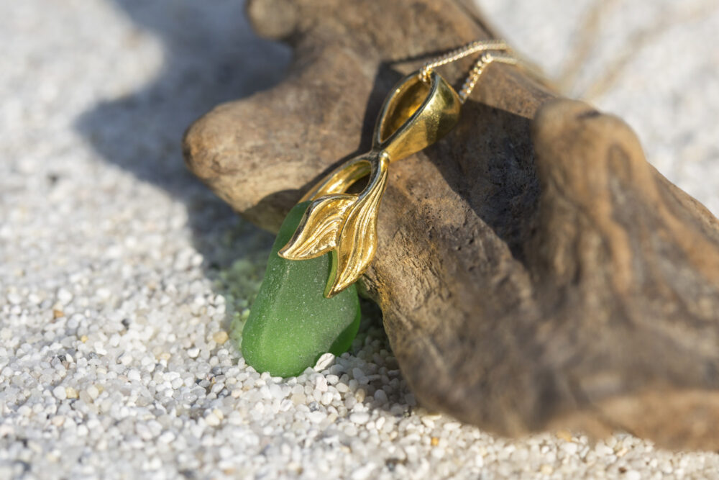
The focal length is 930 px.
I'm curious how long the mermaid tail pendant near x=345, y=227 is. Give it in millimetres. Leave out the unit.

40

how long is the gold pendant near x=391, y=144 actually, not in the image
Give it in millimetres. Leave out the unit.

29

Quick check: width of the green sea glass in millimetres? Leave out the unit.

11

